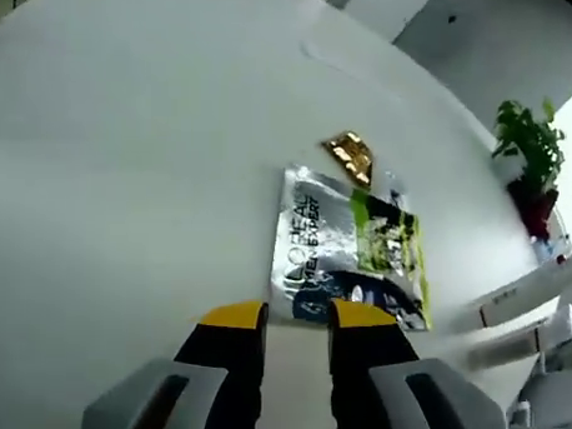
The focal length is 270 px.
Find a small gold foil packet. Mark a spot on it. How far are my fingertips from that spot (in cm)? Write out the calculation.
Where the fingertips would meet: at (286, 284), depth ≈ 12.4 cm
Small gold foil packet: at (349, 149), depth ≈ 27.1 cm
Forward = object depth - fingertip depth = 27.1 - 12.4 = 14.7 cm
Right of the fingertips ≈ 6.3 cm
Down from the fingertips ≈ -8.4 cm
Total distance = sqrt(forward^2 + right^2 + down^2) = sqrt(14.7^2 + 6.3^2 + (-8.4)^2) = 18.1 cm
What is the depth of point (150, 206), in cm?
13.7
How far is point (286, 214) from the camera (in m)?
0.18
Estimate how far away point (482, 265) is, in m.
0.31
